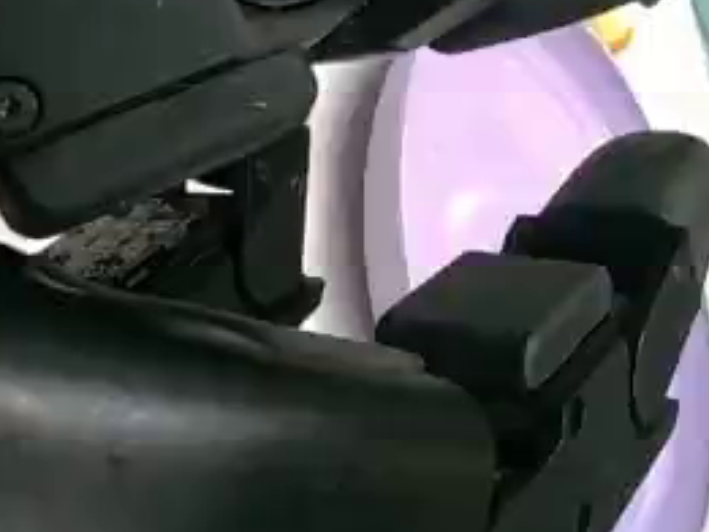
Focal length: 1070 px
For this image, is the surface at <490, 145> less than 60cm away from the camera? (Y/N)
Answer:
Y
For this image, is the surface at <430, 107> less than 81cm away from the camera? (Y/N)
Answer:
Y
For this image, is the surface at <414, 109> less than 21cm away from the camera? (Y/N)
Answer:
N
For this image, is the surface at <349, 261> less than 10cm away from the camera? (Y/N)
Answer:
N
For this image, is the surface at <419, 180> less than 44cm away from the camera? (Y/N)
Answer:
Y
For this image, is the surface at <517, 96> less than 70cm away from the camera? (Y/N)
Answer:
Y
